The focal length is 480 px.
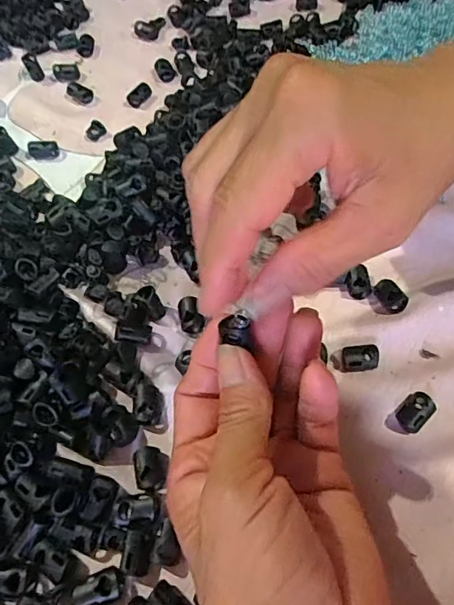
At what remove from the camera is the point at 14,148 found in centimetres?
38.3

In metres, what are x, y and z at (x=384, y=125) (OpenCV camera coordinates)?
(0.057, -0.061, 0.162)

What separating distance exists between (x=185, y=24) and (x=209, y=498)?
40.8 centimetres

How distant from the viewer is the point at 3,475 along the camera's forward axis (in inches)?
9.78

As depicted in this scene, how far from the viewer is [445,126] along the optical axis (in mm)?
172

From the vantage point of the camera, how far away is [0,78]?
0.43 meters

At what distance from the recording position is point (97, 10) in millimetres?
466

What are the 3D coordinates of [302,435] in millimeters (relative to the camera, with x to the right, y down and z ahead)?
(36, 58, 210)

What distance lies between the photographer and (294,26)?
401 millimetres

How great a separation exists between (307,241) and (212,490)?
3.69 inches

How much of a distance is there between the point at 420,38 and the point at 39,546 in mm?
421

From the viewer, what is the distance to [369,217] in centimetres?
17.1

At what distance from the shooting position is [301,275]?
0.583ft

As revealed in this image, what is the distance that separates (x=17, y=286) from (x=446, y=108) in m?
0.24

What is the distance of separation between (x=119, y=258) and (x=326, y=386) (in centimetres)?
17.0

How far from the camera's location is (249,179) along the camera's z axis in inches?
6.39

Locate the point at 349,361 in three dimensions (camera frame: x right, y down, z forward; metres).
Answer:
(0.070, 0.032, 0.258)
